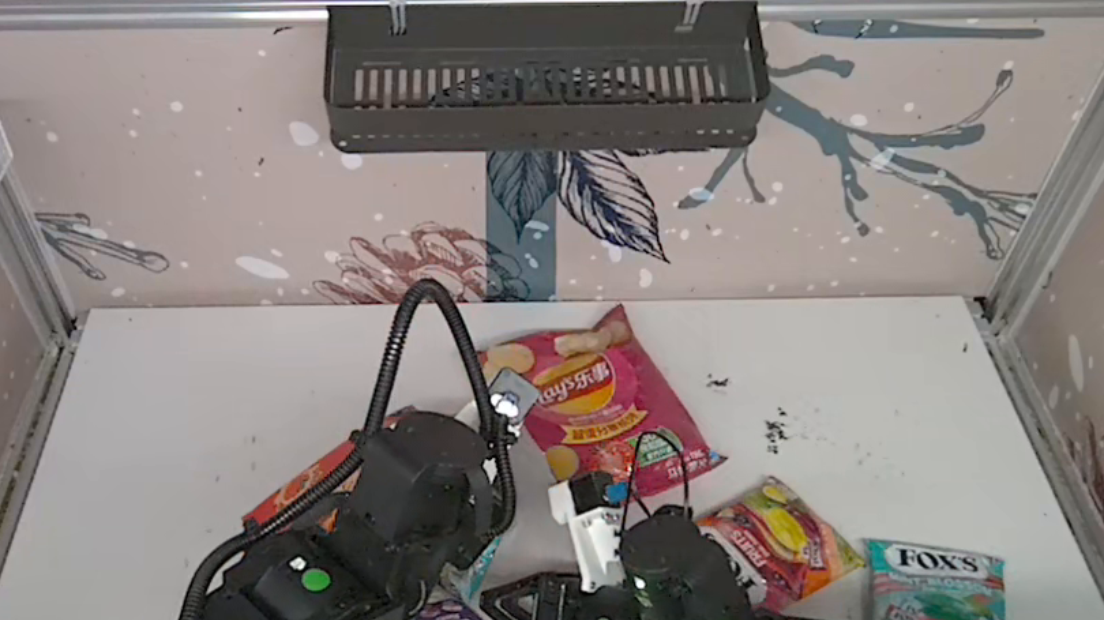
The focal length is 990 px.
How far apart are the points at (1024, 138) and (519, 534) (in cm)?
71.0
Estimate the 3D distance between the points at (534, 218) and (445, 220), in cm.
10.7
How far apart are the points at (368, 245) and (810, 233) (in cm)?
53.6
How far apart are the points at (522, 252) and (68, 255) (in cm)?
55.5
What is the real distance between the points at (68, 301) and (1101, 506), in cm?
124.2
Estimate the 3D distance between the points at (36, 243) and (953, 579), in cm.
108.0
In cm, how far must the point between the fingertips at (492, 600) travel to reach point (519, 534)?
11.2
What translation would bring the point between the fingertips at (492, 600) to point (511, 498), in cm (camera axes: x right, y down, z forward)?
1.2, -9.9, -13.5
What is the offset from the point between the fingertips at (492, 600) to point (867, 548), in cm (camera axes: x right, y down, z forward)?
38.1, -1.7, 17.4
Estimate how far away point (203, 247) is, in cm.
120.2
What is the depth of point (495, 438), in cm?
63.8
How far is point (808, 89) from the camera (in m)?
1.05
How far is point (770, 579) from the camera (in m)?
0.96
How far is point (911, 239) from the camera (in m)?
1.20
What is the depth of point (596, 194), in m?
1.16
